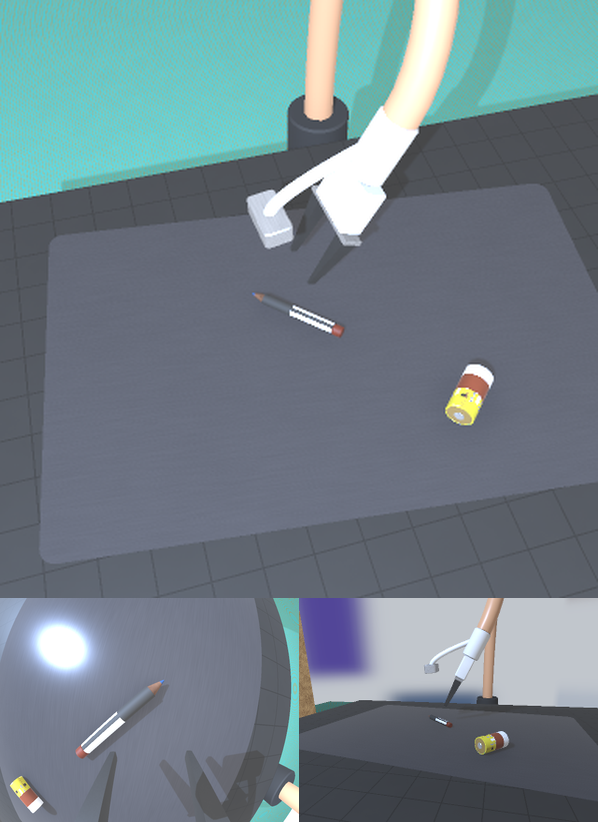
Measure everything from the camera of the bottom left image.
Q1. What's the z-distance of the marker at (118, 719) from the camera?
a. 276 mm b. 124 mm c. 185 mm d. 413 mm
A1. b. 124 mm

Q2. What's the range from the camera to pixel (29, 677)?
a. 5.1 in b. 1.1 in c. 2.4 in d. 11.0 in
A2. a. 5.1 in

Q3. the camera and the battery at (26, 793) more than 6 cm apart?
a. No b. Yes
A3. b. Yes

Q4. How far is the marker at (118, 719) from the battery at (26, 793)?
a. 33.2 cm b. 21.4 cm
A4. b. 21.4 cm

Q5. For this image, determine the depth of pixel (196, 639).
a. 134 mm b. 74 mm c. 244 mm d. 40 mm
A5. a. 134 mm

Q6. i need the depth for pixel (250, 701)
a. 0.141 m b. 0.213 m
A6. a. 0.141 m

